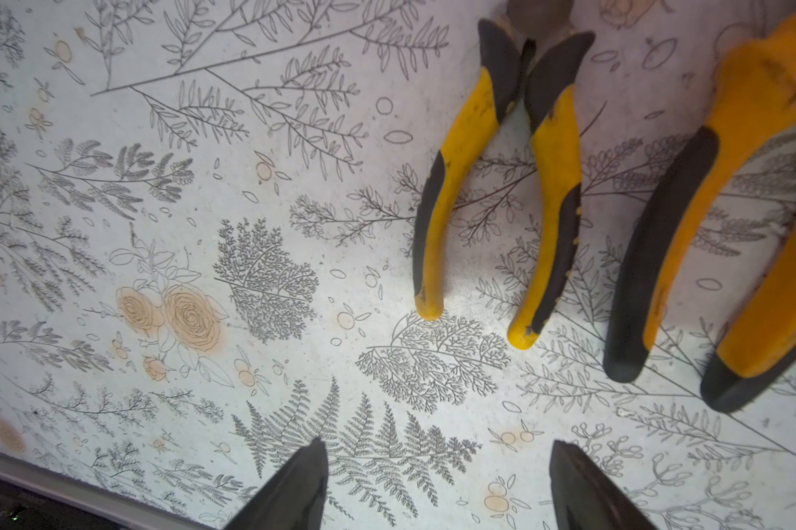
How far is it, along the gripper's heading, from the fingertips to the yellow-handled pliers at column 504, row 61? 2.1in
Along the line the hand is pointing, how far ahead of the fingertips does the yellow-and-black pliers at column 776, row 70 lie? 1.2in
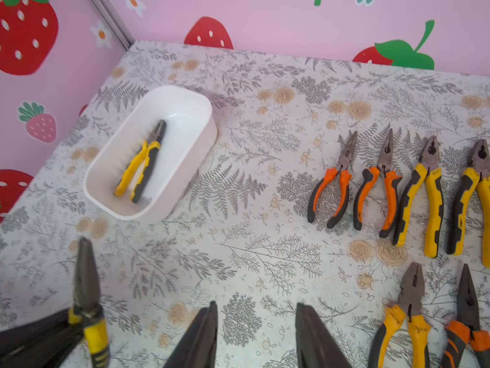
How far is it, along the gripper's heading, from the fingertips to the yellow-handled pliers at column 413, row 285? 5.5in
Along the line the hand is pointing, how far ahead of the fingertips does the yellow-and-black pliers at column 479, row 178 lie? 9.0in
